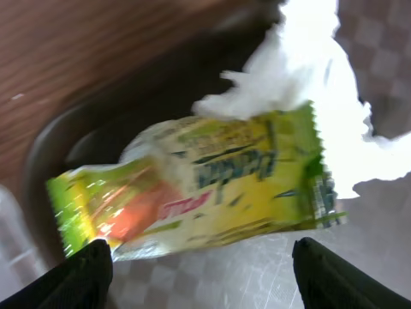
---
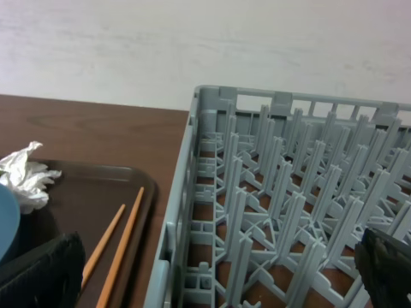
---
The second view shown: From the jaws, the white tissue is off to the left as seen in the photo.
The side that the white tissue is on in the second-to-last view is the right.
